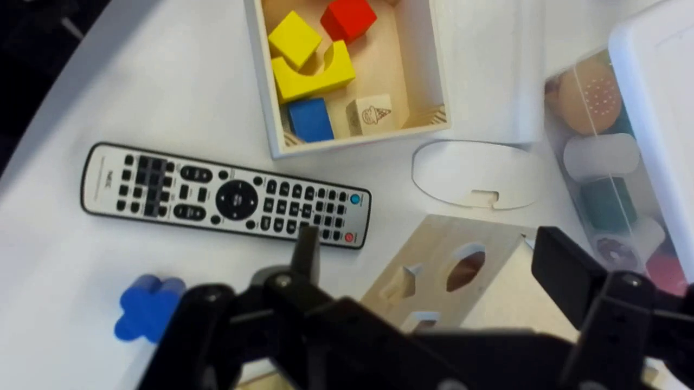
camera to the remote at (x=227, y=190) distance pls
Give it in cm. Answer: approx. 29.3 centimetres
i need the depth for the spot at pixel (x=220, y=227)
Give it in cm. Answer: approx. 29.2 centimetres
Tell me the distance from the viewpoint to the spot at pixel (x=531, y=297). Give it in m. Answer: approx. 0.241 metres
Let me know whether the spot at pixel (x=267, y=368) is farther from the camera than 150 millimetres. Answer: yes
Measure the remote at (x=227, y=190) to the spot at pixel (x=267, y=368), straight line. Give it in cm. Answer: approx. 15.0 centimetres
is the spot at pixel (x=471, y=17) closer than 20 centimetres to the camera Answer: no
